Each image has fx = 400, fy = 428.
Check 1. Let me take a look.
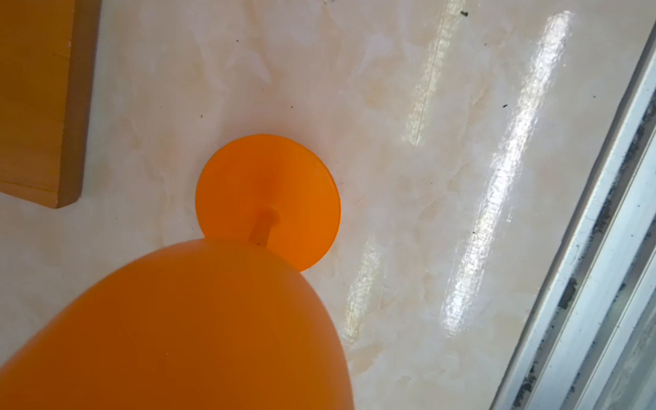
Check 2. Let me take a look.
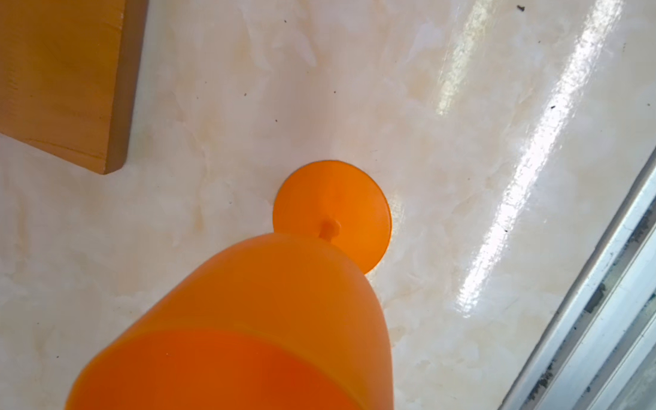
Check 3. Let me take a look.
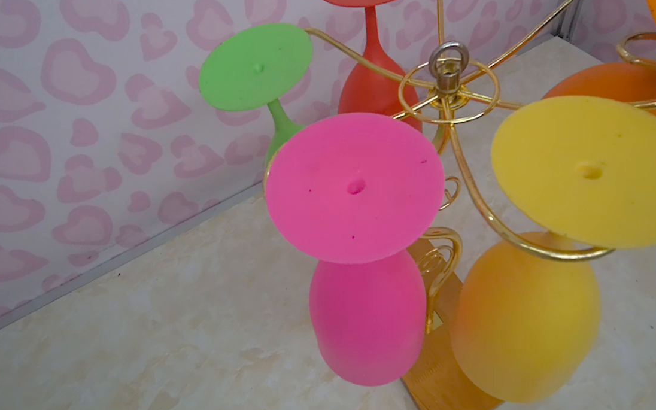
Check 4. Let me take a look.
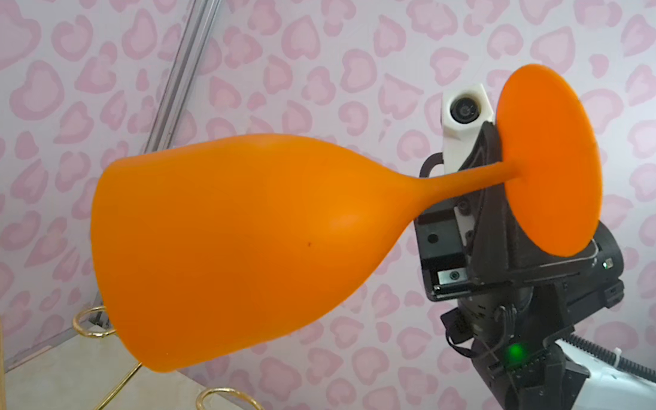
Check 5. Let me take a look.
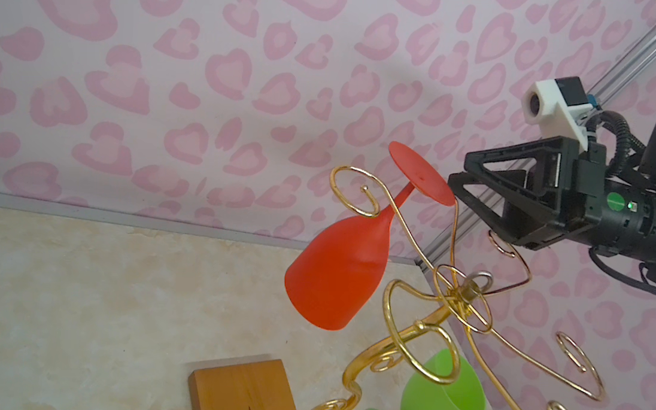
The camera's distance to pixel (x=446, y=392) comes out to 49.7 centimeters.
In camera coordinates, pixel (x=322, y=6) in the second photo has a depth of 21.6 centimeters.
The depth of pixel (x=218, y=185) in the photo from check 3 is 65.7 centimeters.
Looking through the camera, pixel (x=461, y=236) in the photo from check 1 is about 23.5 centimeters away.
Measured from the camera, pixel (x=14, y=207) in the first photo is 26.7 centimeters away.
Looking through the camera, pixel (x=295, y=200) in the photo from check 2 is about 25.0 centimeters away.
